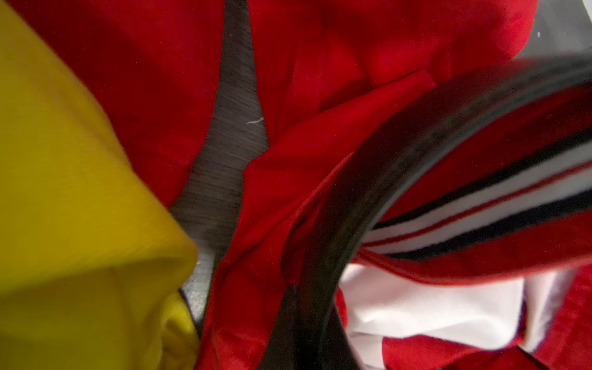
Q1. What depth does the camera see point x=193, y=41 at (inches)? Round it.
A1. 4

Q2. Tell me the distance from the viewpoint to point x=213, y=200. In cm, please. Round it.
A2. 12

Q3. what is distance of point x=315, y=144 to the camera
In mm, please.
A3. 118

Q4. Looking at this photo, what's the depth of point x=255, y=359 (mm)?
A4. 107

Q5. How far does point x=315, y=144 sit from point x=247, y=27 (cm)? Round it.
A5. 7

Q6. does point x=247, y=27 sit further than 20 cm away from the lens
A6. Nope.

